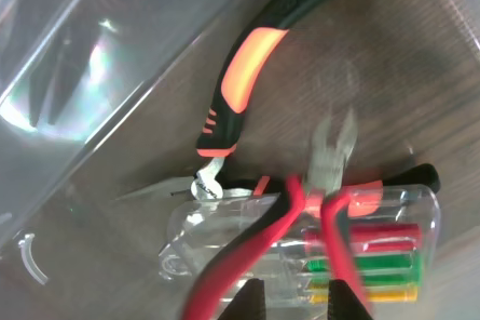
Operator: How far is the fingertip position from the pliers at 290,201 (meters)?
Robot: around 0.072 m
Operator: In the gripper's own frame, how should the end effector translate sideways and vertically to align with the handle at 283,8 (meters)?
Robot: left: 0.004 m, up: 0.071 m
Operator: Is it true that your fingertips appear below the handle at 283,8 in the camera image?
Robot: yes
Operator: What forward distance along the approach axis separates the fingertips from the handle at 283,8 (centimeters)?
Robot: around 7.7 cm
